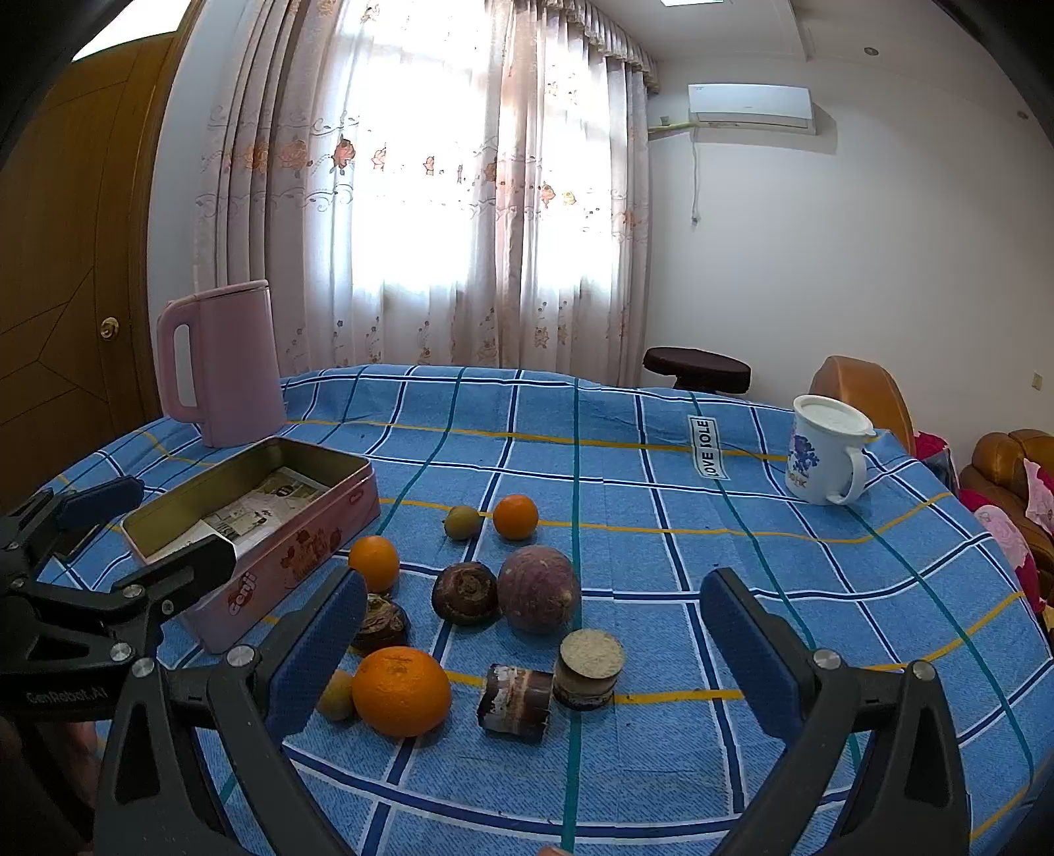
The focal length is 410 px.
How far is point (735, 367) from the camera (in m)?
1.922
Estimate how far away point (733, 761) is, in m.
0.132
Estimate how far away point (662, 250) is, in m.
2.303
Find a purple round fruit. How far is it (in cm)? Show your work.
Pixel: (539, 592)
Endpoints: (497, 589), (580, 589)
Size in pixels = 580 - 497 = 83 px
Physical size ≈ 4.5 cm
Depth = focal length × physical size / size in pixels = 410 × 4.5 / 83 = 22.2 cm
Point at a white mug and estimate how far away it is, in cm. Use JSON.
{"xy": [825, 461], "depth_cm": 33.8}
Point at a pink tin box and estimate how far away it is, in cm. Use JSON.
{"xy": [283, 560], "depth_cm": 22.6}
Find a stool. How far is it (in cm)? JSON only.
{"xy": [700, 369], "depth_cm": 189.8}
